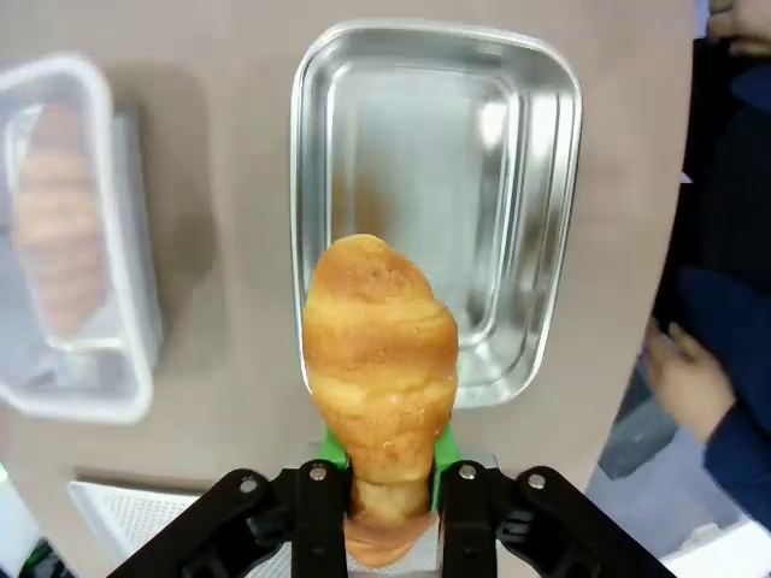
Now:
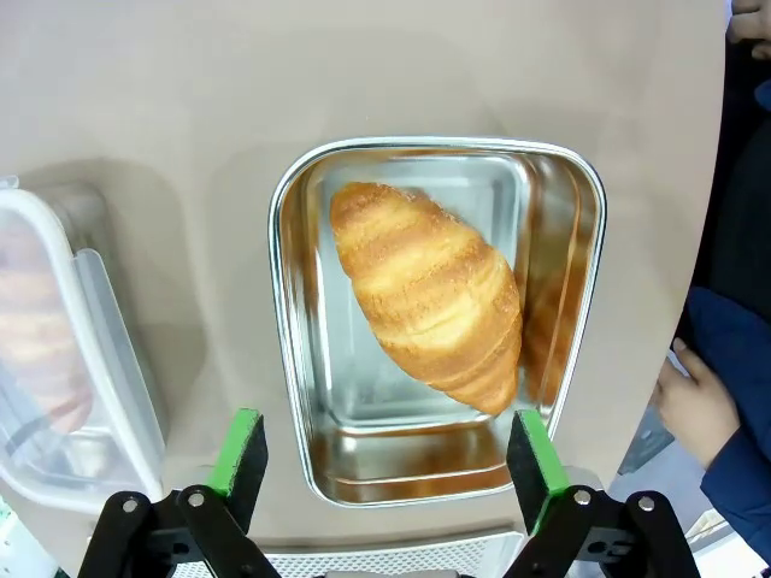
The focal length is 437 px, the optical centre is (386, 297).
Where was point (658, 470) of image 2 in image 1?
[648, 484]
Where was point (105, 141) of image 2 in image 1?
[148, 56]
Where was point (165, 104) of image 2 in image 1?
[206, 26]
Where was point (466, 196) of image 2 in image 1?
[462, 117]
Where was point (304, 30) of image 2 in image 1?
out of view
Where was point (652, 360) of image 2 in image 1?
[640, 301]
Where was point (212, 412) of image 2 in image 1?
[213, 324]
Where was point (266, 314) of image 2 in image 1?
[276, 219]
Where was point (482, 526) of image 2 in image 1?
hidden
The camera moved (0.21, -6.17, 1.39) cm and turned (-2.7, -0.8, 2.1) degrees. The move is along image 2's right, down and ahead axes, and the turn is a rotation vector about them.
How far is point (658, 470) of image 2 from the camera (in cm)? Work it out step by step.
Same point in image 1: (648, 484)
Lens distortion: too large to triangulate
Depth ≈ 166.6 cm
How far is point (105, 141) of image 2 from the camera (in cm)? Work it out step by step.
Same point in image 1: (148, 56)
Lens distortion: too large to triangulate
Depth ≈ 17.1 cm
